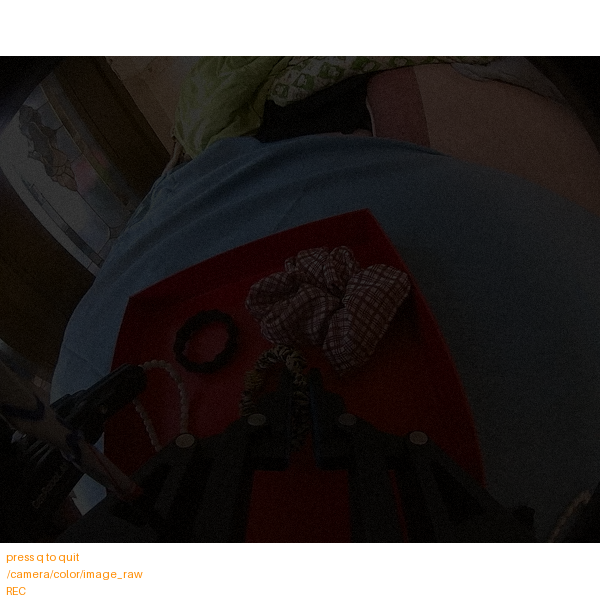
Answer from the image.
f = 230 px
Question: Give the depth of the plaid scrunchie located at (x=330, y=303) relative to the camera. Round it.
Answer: 5 inches

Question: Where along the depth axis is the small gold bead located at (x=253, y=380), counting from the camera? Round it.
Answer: 5 inches

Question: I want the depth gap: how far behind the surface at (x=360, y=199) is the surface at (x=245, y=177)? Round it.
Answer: 3 inches

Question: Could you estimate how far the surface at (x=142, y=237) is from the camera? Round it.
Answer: 12 inches

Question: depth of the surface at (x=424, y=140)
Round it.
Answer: 10 inches

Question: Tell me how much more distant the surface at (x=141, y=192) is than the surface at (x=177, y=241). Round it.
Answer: 17 inches

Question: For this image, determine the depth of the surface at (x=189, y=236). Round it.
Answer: 10 inches

